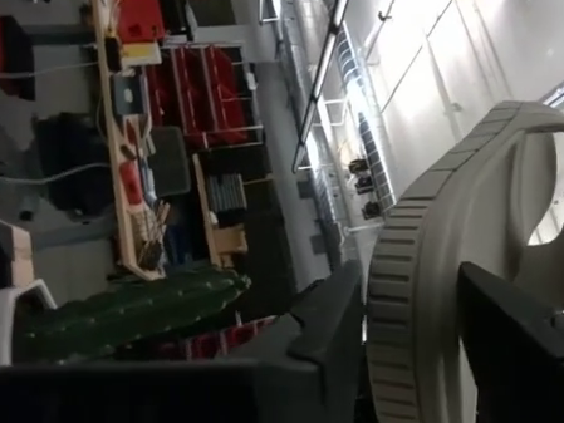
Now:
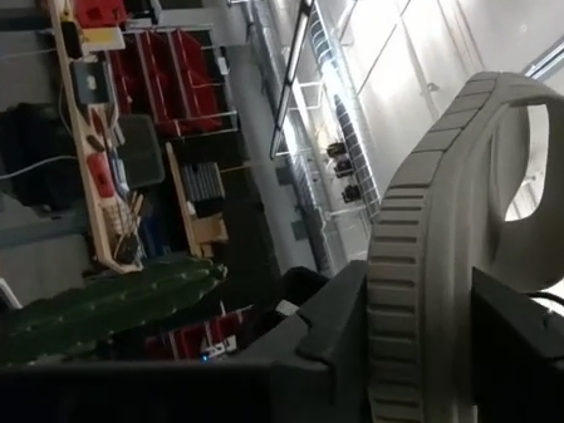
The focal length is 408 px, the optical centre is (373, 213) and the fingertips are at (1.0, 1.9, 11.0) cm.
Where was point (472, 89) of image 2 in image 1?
[494, 117]
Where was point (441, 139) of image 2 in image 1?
[453, 160]
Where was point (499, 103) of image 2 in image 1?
[515, 129]
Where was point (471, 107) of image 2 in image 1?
[489, 132]
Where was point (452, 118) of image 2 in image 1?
[470, 141]
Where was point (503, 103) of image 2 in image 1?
[519, 129]
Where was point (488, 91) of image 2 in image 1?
[507, 118]
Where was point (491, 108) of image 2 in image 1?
[507, 134]
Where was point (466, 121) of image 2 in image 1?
[482, 144]
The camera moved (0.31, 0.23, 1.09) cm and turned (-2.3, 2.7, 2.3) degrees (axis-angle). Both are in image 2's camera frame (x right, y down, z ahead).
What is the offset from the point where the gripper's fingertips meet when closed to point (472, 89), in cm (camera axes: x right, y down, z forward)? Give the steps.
In image 1: (494, 117)
Lens distortion: small
Corrected for the turn = (494, 117) rotated by (2.3, -2.7, -2.3) degrees = (470, 96)
Parallax in y = 96 - 89 = 7 px, too small to triangulate
Depth by eye: about 13.1 cm
Right of the camera = (x - centre x) * depth / focal length = (472 - 373) * 13.1 / 408 = 3.2 cm
Down from the camera = (y - centre y) * depth / focal length = (89 - 213) * 13.1 / 408 = -4.0 cm
Offset = (right, down, depth) - fingertips = (3.2, -4.0, 13.1) - (1.0, 1.9, 11.0) = (2.2, -5.9, 2.1) cm
Between the fingers? no
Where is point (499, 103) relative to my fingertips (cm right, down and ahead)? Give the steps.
In image 1: (515, 129)
Lens distortion: small
Corrected for the turn = (515, 129) rotated by (2.3, -2.7, -2.3) degrees = (491, 108)
Parallax in x = 491 - 499 = -8 px, too small to triangulate
Depth by eye: about 11.9 cm
Right of the camera = (x - centre x) * depth / focal length = (499 - 373) * 11.9 / 408 = 3.7 cm
Down from the camera = (y - centre y) * depth / focal length = (103 - 213) * 11.9 / 408 = -3.2 cm
Offset = (right, down, depth) - fingertips = (3.7, -3.2, 11.9) - (1.0, 1.9, 11.0) = (2.7, -5.1, 0.9) cm
Between the fingers? no
